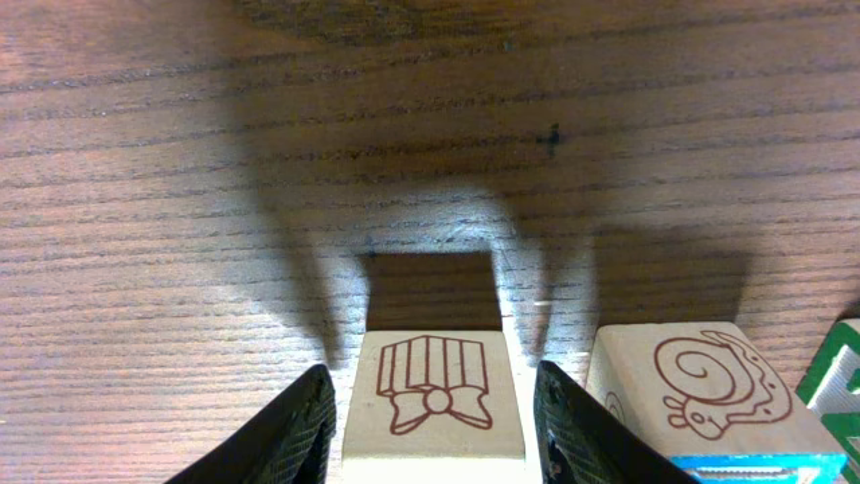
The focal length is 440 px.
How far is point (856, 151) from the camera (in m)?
0.072
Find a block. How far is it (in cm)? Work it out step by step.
Location: (434, 429)
Edge pixels: (350, 407), (516, 407)
Apparent size = 516 - 350 = 166 px
Physical size ≈ 3.0 cm
Distance from the camera = focal length * physical size / apparent size = 440 * 3.0 / 166 = 8.0 cm
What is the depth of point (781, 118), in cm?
7.0
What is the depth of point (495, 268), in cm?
8.5
